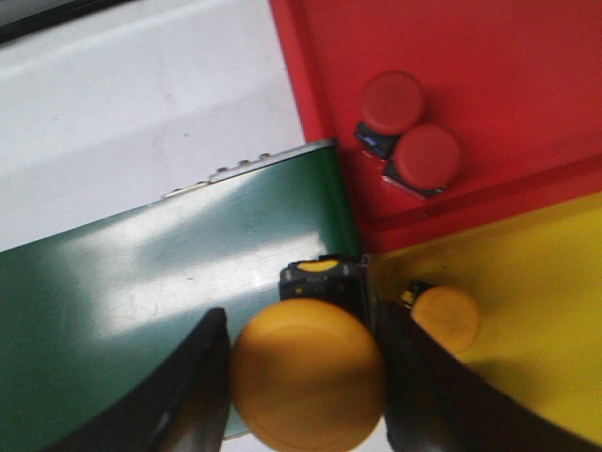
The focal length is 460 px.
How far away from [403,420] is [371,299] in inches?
1.43

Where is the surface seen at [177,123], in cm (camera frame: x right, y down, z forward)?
(-9.5, -7.1, 36.4)

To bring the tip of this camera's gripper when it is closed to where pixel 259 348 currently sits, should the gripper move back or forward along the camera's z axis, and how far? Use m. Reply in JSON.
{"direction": "back", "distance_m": 0.017}

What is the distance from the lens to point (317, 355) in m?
0.10

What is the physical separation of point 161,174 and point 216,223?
10.5cm

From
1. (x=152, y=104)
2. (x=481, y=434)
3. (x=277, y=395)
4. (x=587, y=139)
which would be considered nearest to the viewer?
(x=481, y=434)

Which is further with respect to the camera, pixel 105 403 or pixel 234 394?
pixel 105 403

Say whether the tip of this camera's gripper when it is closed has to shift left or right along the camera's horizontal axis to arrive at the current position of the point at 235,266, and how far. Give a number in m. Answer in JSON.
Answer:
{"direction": "left", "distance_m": 0.041}

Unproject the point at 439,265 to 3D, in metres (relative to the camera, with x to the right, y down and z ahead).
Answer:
(0.101, 0.036, 0.331)

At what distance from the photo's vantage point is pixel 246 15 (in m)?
0.36

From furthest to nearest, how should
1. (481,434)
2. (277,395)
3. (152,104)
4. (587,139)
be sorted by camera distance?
1. (152,104)
2. (587,139)
3. (277,395)
4. (481,434)

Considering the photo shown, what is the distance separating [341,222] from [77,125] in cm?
23.6

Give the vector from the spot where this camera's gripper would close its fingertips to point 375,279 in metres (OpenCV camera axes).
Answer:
(0.053, 0.014, 0.215)

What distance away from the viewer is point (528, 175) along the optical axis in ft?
1.07

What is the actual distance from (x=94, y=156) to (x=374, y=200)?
0.22 m

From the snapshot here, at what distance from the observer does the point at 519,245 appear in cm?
32.7

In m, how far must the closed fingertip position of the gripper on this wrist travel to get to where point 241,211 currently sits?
0.17

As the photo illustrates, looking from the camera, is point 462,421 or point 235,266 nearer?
point 462,421

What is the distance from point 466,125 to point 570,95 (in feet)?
0.24

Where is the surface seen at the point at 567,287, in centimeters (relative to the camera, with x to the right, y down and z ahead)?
(18.6, 5.0, 32.2)

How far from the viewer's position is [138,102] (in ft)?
1.21

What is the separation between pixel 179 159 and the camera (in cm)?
36.1

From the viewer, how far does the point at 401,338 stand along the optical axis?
93 millimetres

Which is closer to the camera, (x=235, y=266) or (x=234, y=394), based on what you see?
(x=234, y=394)

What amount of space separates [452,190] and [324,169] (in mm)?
110

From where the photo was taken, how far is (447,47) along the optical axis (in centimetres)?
34.1

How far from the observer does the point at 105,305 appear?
28.7 centimetres
